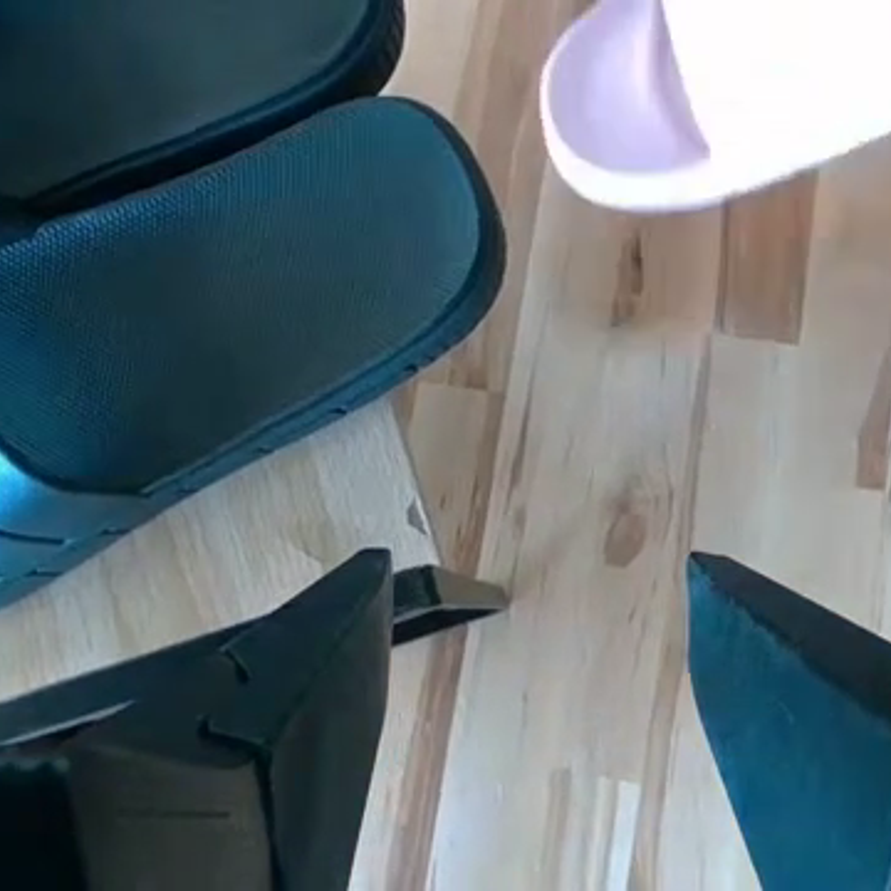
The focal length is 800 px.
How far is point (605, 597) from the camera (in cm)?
36.5
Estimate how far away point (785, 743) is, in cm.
7.8
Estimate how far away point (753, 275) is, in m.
0.381
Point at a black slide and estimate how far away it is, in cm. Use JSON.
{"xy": [23, 372], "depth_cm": 21.2}
